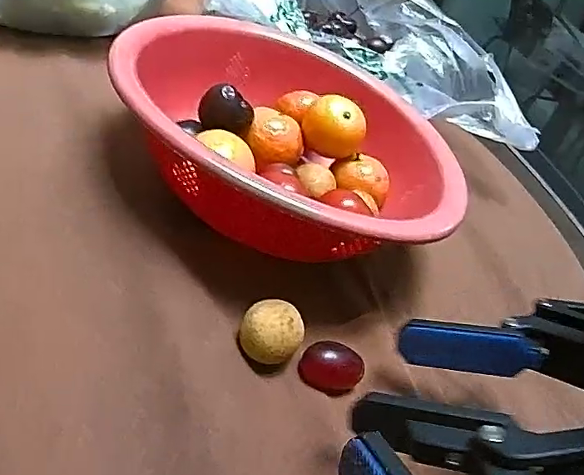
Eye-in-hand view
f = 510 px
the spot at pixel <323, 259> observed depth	24.3cm
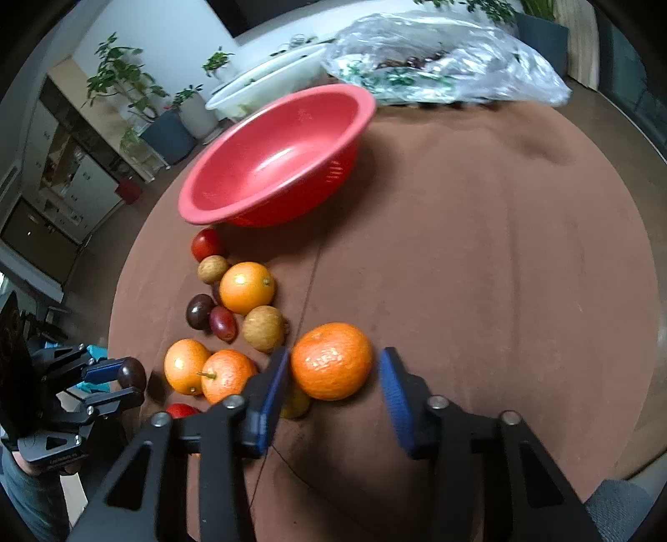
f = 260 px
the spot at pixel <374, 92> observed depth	21.3cm
